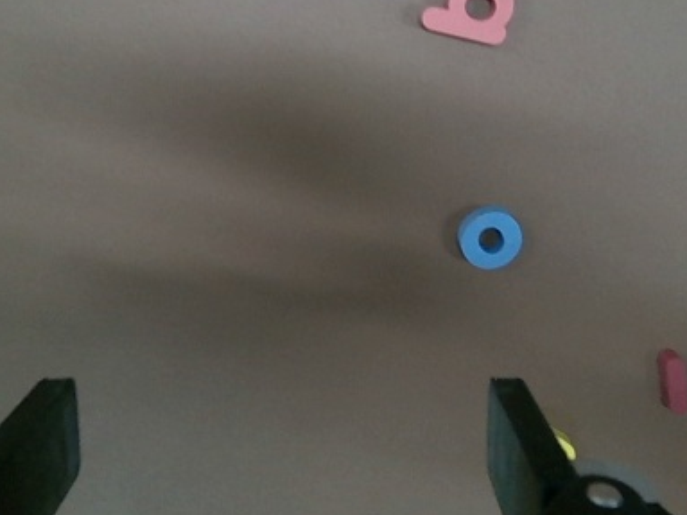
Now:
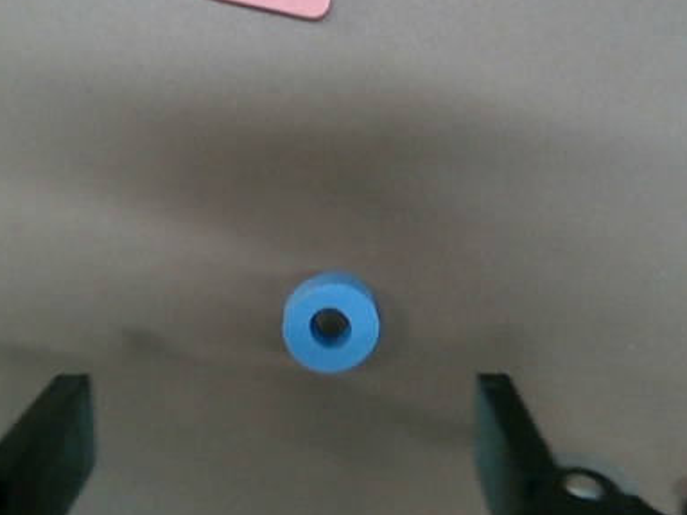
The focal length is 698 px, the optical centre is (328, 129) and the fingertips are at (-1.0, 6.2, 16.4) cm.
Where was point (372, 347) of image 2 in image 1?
[516, 253]
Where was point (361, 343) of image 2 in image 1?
[509, 251]
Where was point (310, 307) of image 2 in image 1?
[479, 227]
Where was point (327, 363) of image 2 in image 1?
[487, 263]
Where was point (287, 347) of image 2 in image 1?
[463, 252]
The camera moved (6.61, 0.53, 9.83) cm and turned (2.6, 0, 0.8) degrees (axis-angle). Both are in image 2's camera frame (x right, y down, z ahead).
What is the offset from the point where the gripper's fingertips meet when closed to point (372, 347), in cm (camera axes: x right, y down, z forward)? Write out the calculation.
In image 1: (516, 253)
Lens distortion: small
With the camera's turn undone = (516, 253) rotated by (-2.6, 0, -0.8) degrees = (520, 283)
Parallax in x = 520 - 372 = 148 px
Pixels from centre = 520 - 328 = 192 px
Depth = (focal length * move right - pixels from centre * move ahead) / parallax = (698 * 6.61 - 192 * 9.83) / 148 = (4613.78 - 1887.36) / 148 = 2726.42 / 148 = 18.4 cm
Right of the camera = (x - centre x) * depth / focal length = (372 - 328) * 18.4 / 698 = 1.2 cm
Down from the camera = (y - centre y) * depth / focal length = (347 - 129) * 18.4 / 698 = 5.7 cm
From the fingertips = (right, down, depth) - fingertips = (1.2, 5.7, 18.4) - (-1.0, 6.2, 16.4) = (2.2, -0.5, 2.0) cm
If I closed now, would that point be between the fingertips? no
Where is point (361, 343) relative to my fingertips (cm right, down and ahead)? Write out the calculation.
In image 1: (509, 251)
Lens distortion: small
With the camera's turn undone = (509, 251) rotated by (-2.6, 0, -0.8) degrees = (513, 281)
Parallax in x = 513 - 361 = 152 px
Pixels from centre = 513 - 328 = 185 px
Depth = (focal length * move right - pixels from centre * move ahead) / parallax = (698 * 6.61 - 185 * 9.83) / 152 = (4613.78 - 1818.55) / 152 = 2795.23 / 152 = 18.4 cm
Right of the camera = (x - centre x) * depth / focal length = (361 - 328) * 18.4 / 698 = 0.9 cm
Down from the camera = (y - centre y) * depth / focal length = (343 - 129) * 18.4 / 698 = 5.6 cm
From the fingertips = (right, down, depth) - fingertips = (0.9, 5.6, 18.4) - (-1.0, 6.2, 16.4) = (1.9, -0.6, 2.0) cm
If I closed now, would that point be between the fingertips? no
